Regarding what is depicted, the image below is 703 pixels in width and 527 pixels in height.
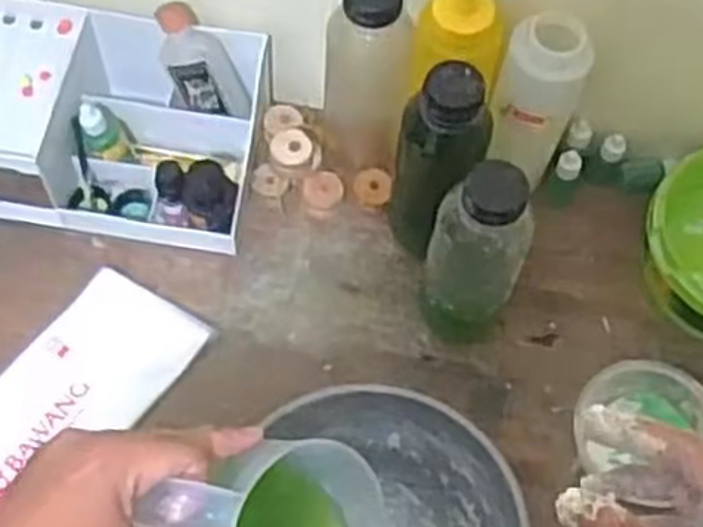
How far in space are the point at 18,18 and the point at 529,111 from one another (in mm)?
403

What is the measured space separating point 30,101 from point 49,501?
42.0 cm

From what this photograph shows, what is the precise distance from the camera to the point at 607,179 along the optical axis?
0.831 m

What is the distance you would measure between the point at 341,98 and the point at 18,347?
30.6 centimetres

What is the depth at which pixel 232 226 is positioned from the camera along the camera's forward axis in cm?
77.5

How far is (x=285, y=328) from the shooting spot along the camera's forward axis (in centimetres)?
77.7

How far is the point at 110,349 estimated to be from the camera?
0.751m

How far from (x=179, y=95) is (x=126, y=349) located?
0.205m

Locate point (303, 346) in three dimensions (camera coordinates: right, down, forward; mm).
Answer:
(-37, 63, 771)

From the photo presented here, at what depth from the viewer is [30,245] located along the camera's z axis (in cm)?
80.3

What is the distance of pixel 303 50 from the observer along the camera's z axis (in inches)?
32.79

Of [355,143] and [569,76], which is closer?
[569,76]

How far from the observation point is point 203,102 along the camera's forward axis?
2.624 ft

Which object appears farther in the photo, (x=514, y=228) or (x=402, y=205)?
(x=402, y=205)

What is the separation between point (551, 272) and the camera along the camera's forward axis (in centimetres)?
81.9

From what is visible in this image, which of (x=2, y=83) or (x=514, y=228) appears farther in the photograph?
(x=2, y=83)

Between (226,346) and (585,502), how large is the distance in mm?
377

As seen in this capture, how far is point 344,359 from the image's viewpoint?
76.7cm

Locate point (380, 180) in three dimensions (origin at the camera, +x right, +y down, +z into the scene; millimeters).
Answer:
(23, -66, 811)

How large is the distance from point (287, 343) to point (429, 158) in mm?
182

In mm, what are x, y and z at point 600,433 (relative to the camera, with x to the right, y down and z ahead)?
(121, 83, 491)
